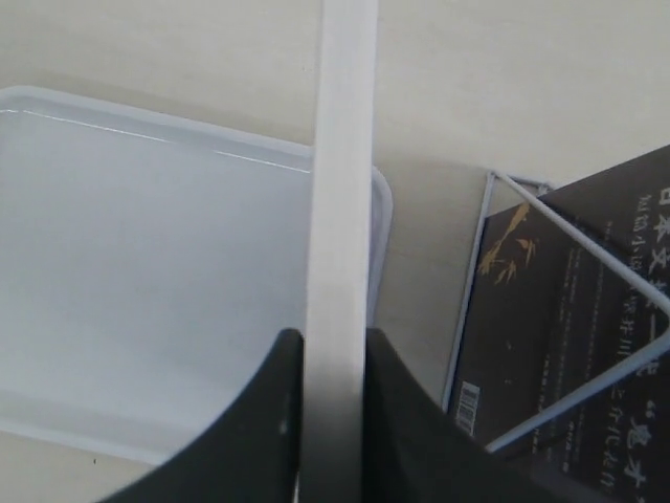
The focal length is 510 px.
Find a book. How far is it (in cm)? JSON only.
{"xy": [341, 189], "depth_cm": 9.6}
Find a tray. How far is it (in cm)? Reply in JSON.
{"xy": [147, 274], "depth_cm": 31.0}
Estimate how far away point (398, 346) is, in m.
0.31
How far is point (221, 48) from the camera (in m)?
0.34
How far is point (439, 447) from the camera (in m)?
0.07
